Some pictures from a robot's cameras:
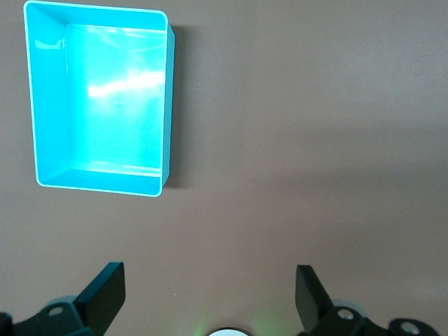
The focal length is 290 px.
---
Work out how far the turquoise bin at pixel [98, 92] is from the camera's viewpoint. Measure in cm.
61.1 cm
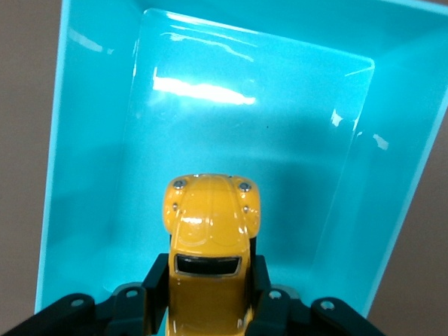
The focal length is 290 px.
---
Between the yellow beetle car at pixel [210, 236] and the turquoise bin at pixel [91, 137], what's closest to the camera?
the yellow beetle car
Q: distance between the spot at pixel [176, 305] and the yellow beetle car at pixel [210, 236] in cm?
3.5 cm
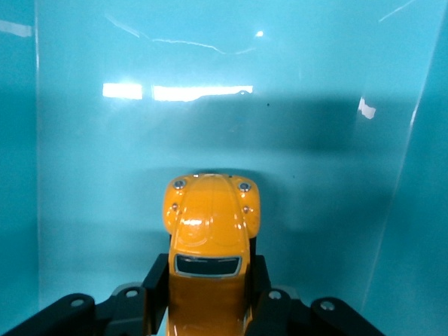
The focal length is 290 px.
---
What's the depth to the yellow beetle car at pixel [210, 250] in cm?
12.9 cm
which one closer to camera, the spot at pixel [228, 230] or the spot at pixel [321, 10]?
the spot at pixel [228, 230]
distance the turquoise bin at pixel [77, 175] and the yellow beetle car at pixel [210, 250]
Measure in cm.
10.7 cm
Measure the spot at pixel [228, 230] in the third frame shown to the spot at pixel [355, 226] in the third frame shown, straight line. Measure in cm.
9.2 cm
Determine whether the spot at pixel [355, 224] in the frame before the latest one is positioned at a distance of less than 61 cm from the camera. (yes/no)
yes
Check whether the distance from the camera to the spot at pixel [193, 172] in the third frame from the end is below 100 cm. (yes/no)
yes
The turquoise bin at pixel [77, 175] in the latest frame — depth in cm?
18.4 cm
